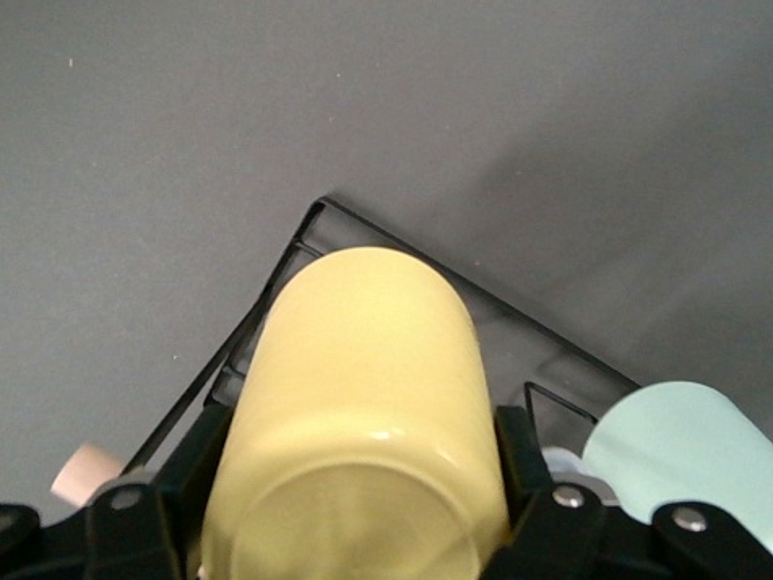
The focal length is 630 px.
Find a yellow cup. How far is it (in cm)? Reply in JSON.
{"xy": [358, 494], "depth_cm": 10.6}
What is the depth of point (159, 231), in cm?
32.8
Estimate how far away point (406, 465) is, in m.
0.105
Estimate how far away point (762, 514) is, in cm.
18.6
